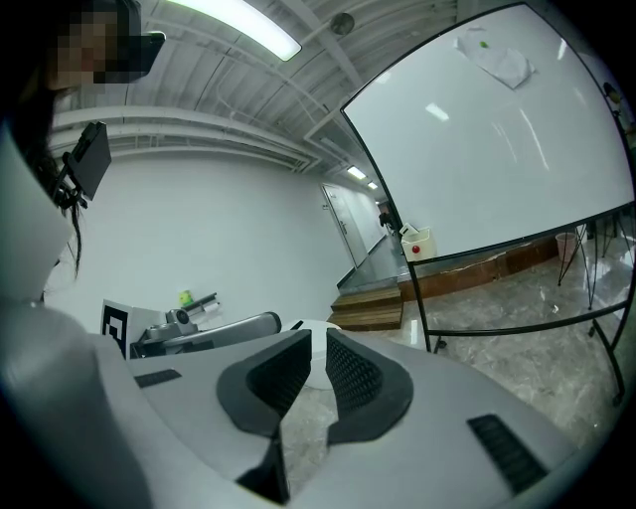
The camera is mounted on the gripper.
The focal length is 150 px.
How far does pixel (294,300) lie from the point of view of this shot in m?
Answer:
Somewhere near 1.75 metres.
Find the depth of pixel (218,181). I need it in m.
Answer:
I'd estimate 1.38 metres.
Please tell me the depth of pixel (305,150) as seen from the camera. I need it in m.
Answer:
That's 2.08 metres.
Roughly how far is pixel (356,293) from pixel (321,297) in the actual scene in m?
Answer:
About 0.56 metres, straight-line.
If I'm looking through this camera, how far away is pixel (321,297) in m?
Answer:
Maybe 2.11 metres.
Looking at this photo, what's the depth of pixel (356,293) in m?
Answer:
It's 2.24 metres away.
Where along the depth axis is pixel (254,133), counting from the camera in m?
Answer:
1.33 metres, roughly.
